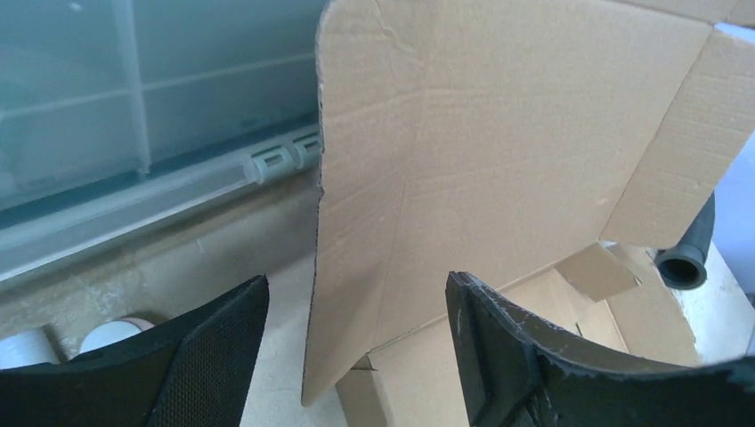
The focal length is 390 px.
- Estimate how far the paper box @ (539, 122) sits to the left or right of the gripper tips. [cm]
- Right 8.7 cm.
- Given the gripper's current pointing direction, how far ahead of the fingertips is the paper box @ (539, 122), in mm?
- 85 mm.
